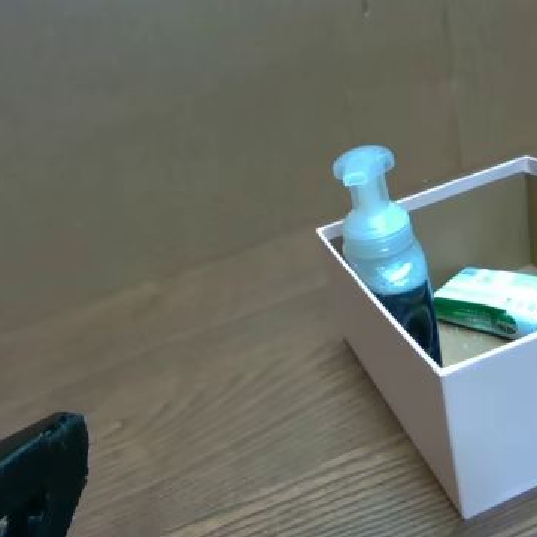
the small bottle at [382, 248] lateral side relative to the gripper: Right.
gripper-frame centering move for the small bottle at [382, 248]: 4 cm right, 4 cm down.
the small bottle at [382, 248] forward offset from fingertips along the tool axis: 19 cm.
